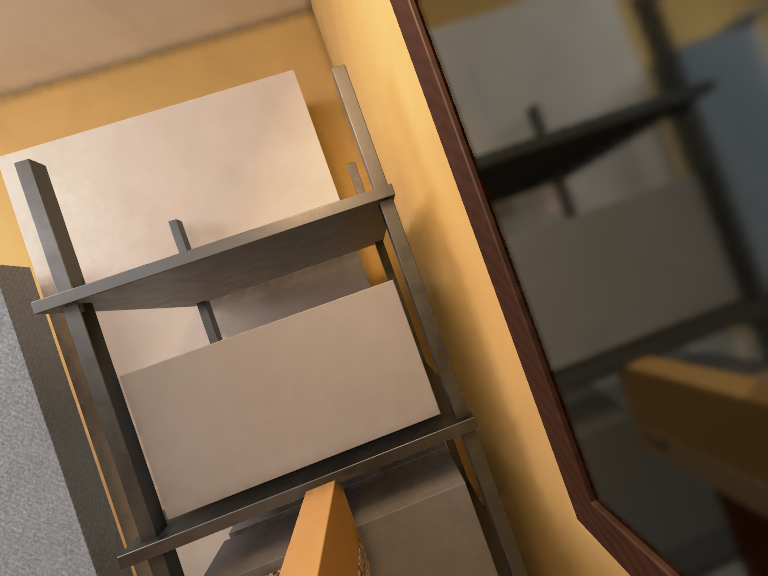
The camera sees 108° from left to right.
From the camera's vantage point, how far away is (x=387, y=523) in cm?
57.4

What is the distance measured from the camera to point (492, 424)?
0.76 meters

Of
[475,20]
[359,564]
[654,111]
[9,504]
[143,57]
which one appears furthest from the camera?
[143,57]

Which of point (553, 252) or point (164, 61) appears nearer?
point (553, 252)

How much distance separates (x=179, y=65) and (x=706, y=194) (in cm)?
182.5

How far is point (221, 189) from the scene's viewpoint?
1.05 meters

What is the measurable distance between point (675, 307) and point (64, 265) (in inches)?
34.03

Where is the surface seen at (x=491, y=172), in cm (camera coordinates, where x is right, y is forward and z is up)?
(9.3, 24.3, 10.0)

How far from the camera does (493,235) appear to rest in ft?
0.88

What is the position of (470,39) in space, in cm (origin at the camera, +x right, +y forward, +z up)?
(6.5, 21.0, 18.6)

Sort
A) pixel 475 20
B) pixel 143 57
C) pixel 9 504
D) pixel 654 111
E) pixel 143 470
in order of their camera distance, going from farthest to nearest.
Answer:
pixel 143 57, pixel 9 504, pixel 143 470, pixel 475 20, pixel 654 111

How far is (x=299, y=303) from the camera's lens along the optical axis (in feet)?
3.45

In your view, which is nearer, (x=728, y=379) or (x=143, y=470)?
(x=728, y=379)

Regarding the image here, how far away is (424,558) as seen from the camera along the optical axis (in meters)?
0.57

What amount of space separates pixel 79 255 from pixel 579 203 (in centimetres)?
148.8

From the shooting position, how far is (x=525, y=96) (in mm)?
178

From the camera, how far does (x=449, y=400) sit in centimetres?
58.0

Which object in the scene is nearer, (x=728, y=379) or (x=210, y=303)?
(x=728, y=379)

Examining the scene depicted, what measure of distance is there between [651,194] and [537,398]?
0.766 ft

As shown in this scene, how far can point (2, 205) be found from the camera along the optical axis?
47.05 inches

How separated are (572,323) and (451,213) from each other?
0.36 meters

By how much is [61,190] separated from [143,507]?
1160 mm

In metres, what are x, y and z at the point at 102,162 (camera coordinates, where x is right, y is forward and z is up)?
(-1.037, 1.031, 0.462)
